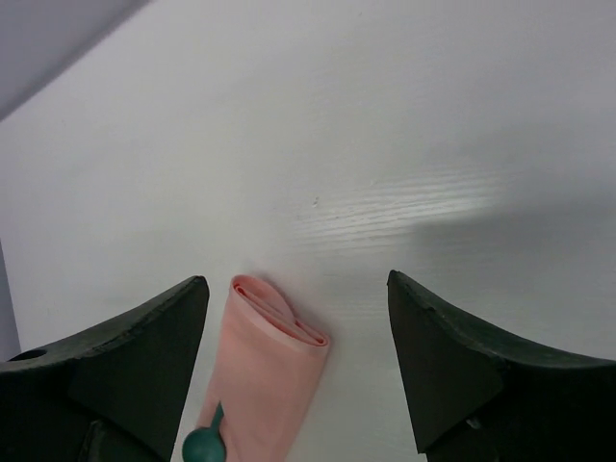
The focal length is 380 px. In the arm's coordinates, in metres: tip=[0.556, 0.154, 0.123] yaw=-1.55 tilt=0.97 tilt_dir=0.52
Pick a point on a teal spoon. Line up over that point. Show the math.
Teal spoon: pixel (204, 447)
Where the gripper would land: (389, 258)
Gap right in the picture ≈ -0.165 m
Gap up in the picture ≈ -0.172 m
Picture right, in the arm's axes = (cos(yaw), sin(yaw)) = (cos(-1.55), sin(-1.55)) = (0.021, -1.000)
Picture up, in the arm's axes = (-sin(yaw), cos(yaw)) = (1.000, 0.021)
Move = gap right × picture right + gap up × picture up = -0.165 × (0.021, -1.000) + (-0.172) × (1.000, 0.021) = (-0.175, 0.161) m
Target = tip + move = (0.556, 0.154) + (-0.175, 0.161) = (0.381, 0.315) m
Distance to move = √((-0.175)² + 0.161²) = 0.238 m
Already lined up (within 0.02 m)? 0.238 ≥ 0.02, so no
